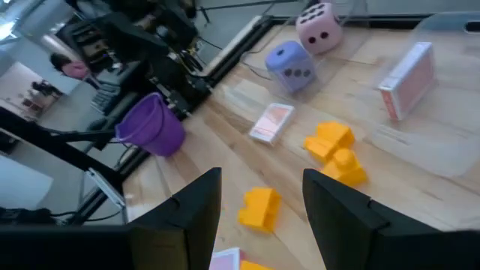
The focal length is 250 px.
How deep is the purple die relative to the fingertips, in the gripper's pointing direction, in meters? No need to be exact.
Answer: Roughly 0.42 m ahead of the tips.
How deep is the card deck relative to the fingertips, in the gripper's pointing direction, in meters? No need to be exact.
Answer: Roughly 0.24 m ahead of the tips.
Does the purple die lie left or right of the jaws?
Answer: Right!
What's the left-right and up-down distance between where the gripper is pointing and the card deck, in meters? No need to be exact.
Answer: 0.22 m right and 0.02 m up.
